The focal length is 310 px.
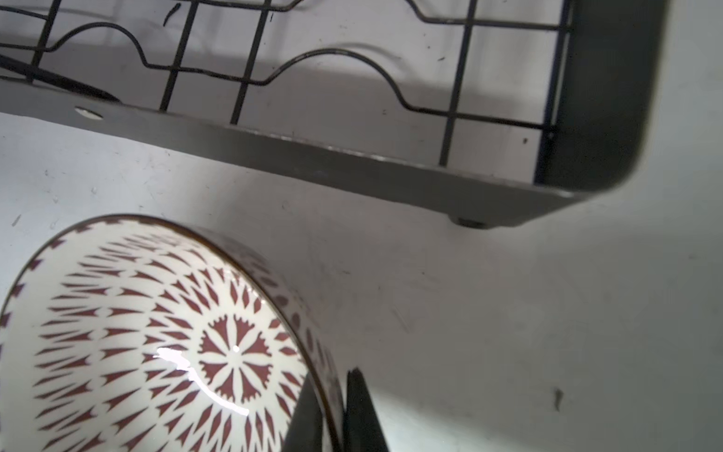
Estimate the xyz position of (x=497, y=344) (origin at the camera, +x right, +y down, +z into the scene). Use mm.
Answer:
(54, 44, 134)

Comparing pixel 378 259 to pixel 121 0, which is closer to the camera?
pixel 378 259

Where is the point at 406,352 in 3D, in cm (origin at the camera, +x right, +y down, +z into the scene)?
(1.8, 4.9, 13.8)

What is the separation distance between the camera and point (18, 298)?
8.9 cm

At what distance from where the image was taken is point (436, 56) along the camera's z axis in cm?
13.6

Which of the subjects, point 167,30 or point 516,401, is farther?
point 167,30

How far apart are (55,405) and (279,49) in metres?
0.160

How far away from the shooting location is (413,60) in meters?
0.137

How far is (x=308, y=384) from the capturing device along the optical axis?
8.7 centimetres

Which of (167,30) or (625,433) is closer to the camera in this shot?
(625,433)

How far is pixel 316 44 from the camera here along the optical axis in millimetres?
143

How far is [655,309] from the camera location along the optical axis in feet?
0.421

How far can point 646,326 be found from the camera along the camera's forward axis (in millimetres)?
128

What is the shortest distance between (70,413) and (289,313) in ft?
0.334

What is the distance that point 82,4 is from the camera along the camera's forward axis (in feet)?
0.556

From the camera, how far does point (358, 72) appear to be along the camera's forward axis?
0.140 meters

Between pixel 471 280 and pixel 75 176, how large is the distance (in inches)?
8.61

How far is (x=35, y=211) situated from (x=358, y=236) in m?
0.193

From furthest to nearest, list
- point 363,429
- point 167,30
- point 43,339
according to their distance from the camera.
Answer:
point 167,30, point 43,339, point 363,429

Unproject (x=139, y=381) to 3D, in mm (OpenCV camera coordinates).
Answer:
(-89, 58, 121)

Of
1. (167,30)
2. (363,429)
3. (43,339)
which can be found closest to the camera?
(363,429)

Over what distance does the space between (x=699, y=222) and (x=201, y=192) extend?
0.689 ft

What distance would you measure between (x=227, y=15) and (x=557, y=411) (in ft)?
0.728
